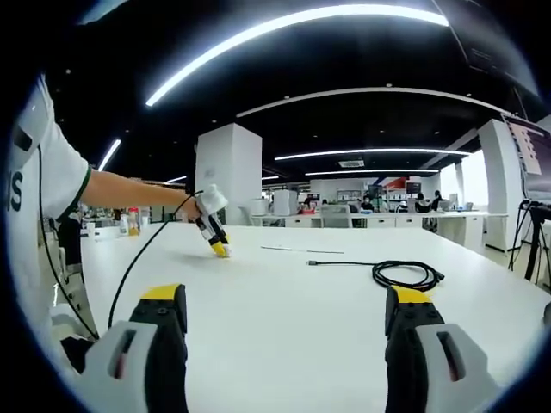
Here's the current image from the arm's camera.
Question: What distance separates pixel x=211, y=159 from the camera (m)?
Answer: The camera is 3.38m from pixel x=211, y=159.

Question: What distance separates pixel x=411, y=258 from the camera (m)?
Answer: The camera is 0.40m from pixel x=411, y=258.

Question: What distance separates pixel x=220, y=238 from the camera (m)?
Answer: The camera is 0.52m from pixel x=220, y=238.

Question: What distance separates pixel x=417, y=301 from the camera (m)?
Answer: The camera is 0.07m from pixel x=417, y=301.

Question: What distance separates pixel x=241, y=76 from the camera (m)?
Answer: The camera is 2.03m from pixel x=241, y=76.

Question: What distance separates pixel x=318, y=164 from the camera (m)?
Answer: The camera is 5.58m from pixel x=318, y=164.

